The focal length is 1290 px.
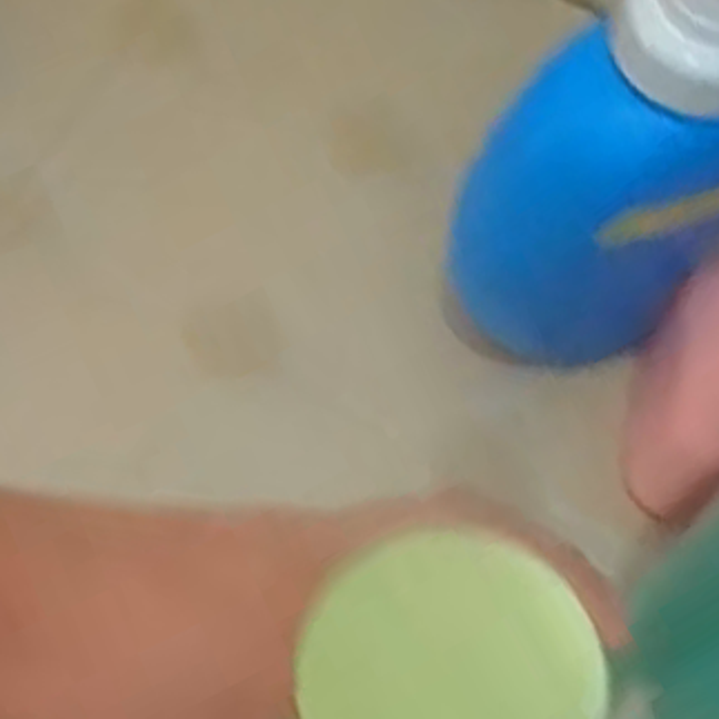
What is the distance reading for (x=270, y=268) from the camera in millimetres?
472

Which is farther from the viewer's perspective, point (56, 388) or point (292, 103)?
point (292, 103)

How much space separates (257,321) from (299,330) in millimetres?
16

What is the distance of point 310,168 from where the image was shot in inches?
19.39

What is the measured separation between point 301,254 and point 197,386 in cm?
6.4

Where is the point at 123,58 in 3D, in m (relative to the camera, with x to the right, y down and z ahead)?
(-0.095, -0.121, 0.511)

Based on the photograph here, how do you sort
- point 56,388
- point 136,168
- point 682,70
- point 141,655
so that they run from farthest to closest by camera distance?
point 136,168 → point 56,388 → point 682,70 → point 141,655

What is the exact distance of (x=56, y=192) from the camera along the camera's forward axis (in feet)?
1.574

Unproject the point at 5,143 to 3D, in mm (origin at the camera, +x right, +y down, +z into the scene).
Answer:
(-135, -83, 485)

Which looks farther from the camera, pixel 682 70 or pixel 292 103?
pixel 292 103

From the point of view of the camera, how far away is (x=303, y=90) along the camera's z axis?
50.6cm

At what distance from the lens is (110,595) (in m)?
0.244

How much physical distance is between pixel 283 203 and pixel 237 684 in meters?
0.274

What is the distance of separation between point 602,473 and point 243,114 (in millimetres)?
194

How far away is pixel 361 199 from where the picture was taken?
19.05 inches

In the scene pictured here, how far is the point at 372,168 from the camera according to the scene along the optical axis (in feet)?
1.607

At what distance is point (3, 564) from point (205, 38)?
1.059ft

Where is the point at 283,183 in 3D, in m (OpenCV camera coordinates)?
(-0.029, -0.067, 0.489)

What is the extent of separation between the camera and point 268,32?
1.698 ft

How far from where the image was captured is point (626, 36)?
336 mm

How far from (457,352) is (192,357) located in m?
0.096

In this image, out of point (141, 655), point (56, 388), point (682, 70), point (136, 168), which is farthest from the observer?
point (136, 168)

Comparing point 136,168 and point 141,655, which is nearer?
point 141,655
